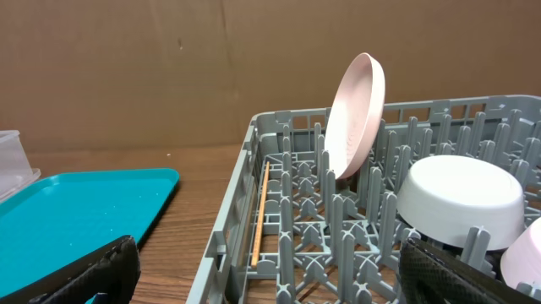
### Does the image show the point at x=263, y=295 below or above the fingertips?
Below.

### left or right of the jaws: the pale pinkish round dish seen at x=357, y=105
right

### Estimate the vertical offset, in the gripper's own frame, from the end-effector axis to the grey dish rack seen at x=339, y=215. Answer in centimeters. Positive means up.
-10.1

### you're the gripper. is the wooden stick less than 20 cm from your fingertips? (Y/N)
N.

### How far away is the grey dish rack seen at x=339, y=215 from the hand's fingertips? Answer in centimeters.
19.4

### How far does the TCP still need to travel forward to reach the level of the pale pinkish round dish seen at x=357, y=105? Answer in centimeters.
33.6

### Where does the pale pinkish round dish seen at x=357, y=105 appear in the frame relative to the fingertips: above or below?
Above.

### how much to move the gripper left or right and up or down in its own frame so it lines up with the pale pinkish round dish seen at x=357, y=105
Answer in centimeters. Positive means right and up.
[13.4, -3.8]

